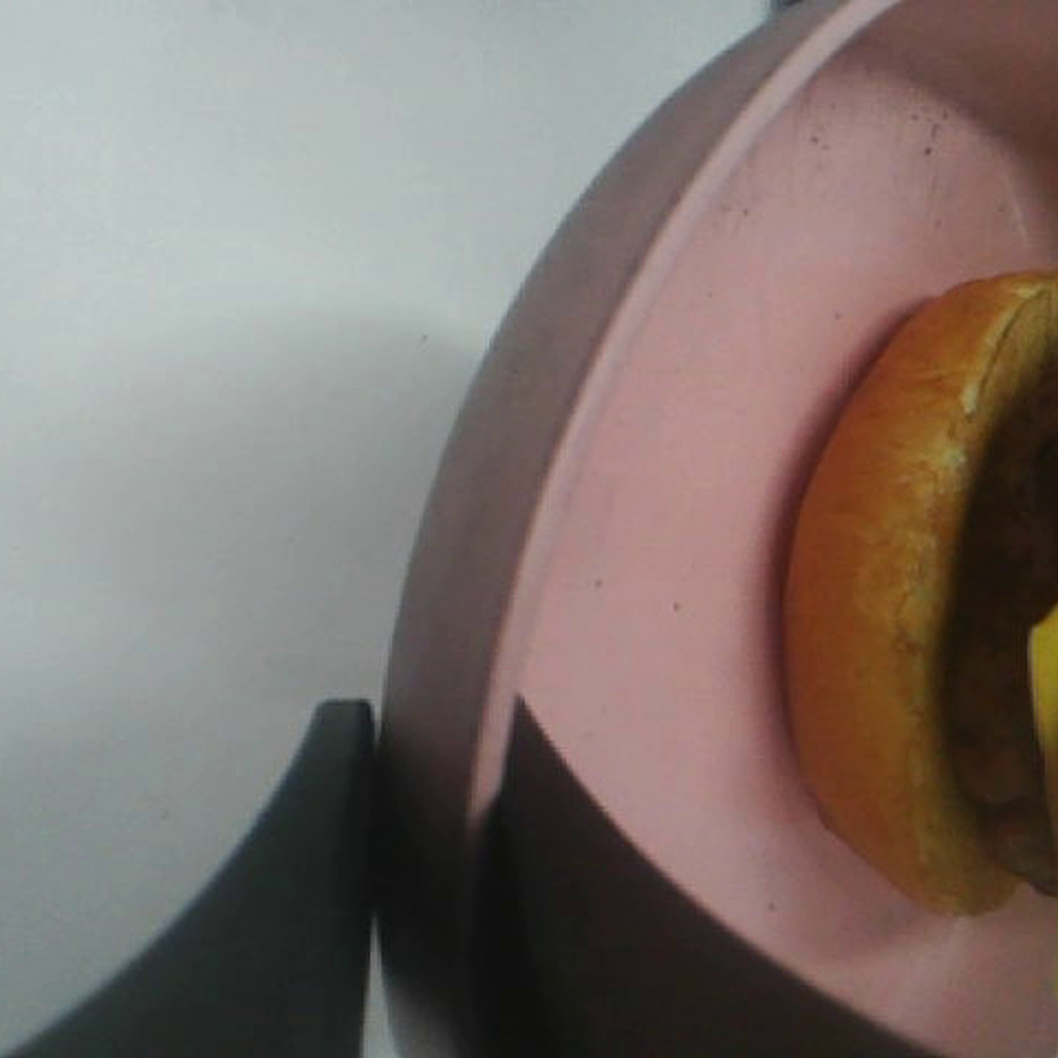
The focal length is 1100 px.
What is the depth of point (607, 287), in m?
0.096
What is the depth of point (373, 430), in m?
0.297
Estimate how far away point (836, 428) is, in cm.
16.2
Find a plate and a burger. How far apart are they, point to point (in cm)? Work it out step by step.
Plate: pixel (660, 508), depth: about 14.5 cm
Burger: pixel (924, 640), depth: about 14.6 cm
Difference across the image: about 3.9 cm
Depth difference = 14.6 - 14.5 = 0.1 cm
Total distance = sqrt(difference across the image^2 + depth difference^2) = sqrt(3.9^2 + 0.1^2) = 3.9 cm
